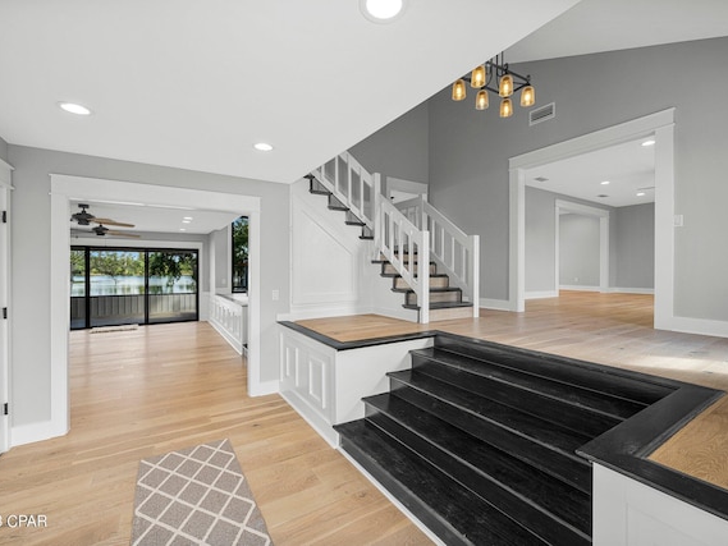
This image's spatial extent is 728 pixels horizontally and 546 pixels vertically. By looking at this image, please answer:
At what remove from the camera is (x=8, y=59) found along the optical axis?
1.65 meters

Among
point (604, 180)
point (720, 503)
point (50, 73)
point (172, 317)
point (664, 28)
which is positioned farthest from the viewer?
point (172, 317)

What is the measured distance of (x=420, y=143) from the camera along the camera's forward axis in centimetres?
698

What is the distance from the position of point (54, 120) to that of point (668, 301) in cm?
570

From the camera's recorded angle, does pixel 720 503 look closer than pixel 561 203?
Yes

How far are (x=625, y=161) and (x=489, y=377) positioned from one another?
18.0ft

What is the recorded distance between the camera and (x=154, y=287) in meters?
9.42

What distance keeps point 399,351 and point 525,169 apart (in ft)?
12.9

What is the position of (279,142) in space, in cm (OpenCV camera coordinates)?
(-69, -106, 272)

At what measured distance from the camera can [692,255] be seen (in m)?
3.43

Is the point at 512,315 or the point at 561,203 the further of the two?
the point at 561,203

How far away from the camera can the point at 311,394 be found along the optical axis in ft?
10.2

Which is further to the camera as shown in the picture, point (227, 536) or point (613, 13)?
point (613, 13)

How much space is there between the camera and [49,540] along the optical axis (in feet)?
5.84

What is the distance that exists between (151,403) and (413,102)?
386 cm

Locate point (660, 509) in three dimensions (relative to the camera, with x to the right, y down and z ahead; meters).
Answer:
(0.91, 0.73, 1.03)

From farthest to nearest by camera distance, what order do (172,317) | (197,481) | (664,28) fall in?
(172,317) > (664,28) > (197,481)

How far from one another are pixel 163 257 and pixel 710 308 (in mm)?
11188

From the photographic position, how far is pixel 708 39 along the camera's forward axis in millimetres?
3364

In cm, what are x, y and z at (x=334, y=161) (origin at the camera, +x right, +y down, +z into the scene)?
(-40, -151, 453)

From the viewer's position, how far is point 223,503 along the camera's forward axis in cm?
205

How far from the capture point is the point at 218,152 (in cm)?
295

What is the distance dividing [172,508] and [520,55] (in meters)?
6.60
